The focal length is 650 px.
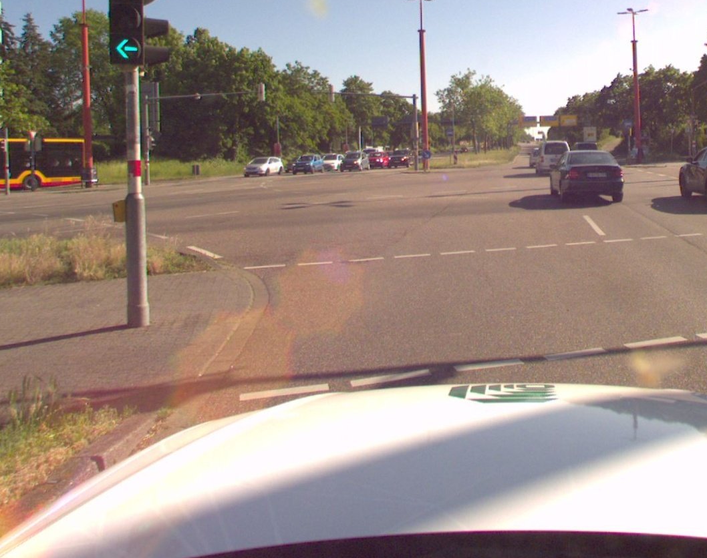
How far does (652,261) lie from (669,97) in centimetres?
6657

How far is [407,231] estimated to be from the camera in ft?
40.7

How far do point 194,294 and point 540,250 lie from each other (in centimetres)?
475

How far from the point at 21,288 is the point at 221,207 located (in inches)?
436

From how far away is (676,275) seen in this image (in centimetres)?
729

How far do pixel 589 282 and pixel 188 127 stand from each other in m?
63.7

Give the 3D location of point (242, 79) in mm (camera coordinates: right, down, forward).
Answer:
(-10495, -19008, 63992)

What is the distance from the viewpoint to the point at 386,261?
933 cm

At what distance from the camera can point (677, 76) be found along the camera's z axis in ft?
203

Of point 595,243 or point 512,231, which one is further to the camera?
point 512,231

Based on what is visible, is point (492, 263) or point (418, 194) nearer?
point (492, 263)

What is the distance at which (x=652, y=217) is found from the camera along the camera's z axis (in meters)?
12.7

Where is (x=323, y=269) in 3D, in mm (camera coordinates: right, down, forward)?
(-319, -133, 8949)

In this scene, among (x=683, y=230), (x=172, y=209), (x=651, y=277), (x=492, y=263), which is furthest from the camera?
(x=172, y=209)

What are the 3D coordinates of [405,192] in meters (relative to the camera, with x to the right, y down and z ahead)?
(1.88, -2.93, 22.77)

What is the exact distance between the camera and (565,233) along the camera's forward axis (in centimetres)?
1103

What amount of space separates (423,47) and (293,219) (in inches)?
1331

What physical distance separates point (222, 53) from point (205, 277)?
61.2 metres

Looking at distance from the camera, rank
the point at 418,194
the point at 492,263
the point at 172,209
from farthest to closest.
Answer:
1. the point at 418,194
2. the point at 172,209
3. the point at 492,263

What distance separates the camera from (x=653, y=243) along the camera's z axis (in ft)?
31.7

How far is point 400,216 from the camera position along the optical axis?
14.9 meters

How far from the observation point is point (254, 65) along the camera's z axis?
220 feet

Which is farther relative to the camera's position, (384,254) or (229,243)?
(229,243)
